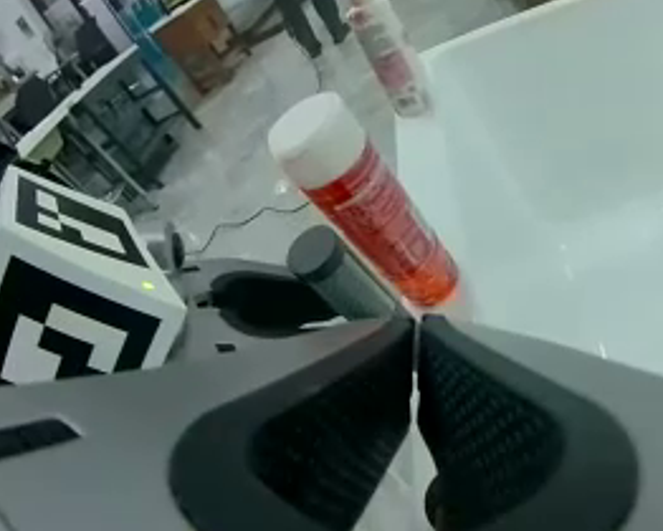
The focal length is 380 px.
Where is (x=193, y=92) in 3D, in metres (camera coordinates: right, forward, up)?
(-1.451, 3.594, 1.633)

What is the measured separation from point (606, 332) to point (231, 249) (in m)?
1.470

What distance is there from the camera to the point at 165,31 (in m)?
3.000

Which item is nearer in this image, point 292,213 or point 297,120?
point 297,120

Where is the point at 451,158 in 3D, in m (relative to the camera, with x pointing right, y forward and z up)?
(0.159, 0.483, 0.139)

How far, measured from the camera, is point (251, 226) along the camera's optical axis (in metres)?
1.772

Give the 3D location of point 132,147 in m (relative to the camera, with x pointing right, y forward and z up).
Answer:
(-1.486, 2.694, 0.770)

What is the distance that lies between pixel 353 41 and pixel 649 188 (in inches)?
93.24

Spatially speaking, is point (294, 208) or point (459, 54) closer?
point (459, 54)

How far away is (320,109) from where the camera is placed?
229mm

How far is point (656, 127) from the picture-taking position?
0.586m

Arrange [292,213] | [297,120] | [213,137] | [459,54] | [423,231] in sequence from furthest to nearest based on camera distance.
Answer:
[213,137] > [292,213] > [459,54] > [423,231] > [297,120]

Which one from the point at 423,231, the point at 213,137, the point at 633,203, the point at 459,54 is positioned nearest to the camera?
the point at 423,231

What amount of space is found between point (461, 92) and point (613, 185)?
42.3 cm

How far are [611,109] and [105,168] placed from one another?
280.3 cm

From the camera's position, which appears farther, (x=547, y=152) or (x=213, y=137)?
(x=213, y=137)

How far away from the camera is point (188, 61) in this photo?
10.699ft

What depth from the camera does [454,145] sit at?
1.687ft

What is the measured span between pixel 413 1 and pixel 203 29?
1.964 m

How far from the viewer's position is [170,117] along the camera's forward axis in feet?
9.668

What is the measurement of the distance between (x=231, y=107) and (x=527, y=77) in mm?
2668

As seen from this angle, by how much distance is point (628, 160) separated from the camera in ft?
2.132

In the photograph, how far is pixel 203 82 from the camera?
3.437 metres
